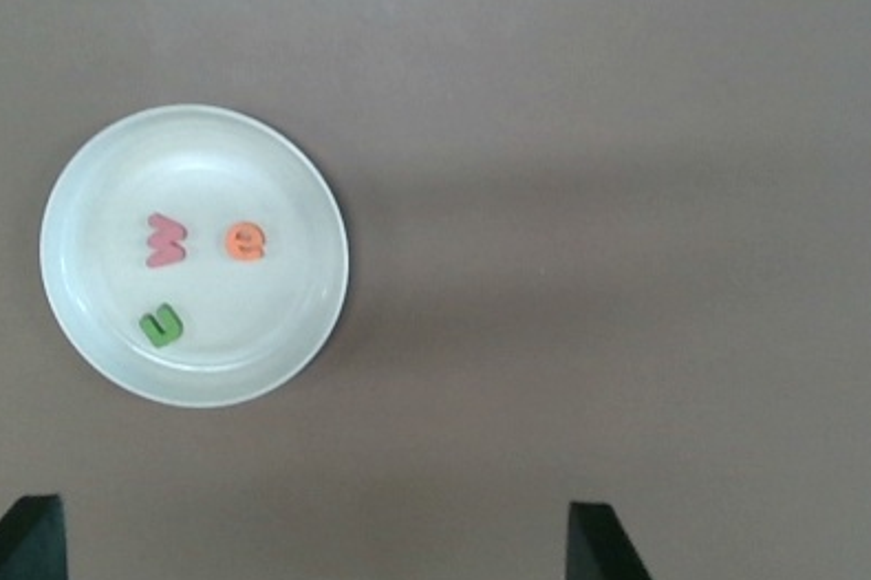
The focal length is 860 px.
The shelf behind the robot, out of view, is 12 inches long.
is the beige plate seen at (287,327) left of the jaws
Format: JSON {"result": true}
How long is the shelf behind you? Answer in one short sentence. The shelf behind me is 12 inches long.
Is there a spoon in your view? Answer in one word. No
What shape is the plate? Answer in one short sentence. The plate is round.
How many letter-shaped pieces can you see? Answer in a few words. Three pieces.
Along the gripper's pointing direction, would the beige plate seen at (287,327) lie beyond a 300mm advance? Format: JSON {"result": true}
